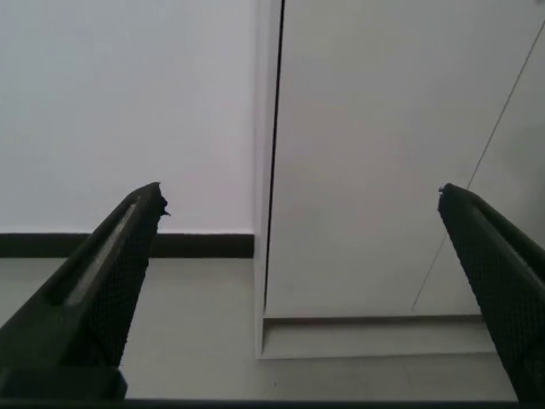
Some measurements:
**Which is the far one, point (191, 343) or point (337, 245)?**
Point (191, 343)

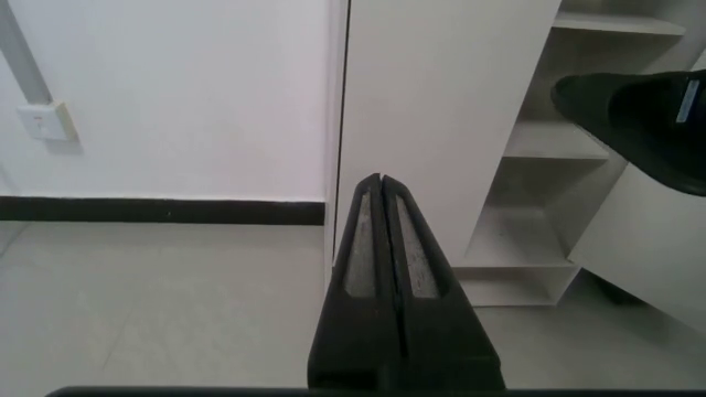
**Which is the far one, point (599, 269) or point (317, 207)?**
Point (317, 207)

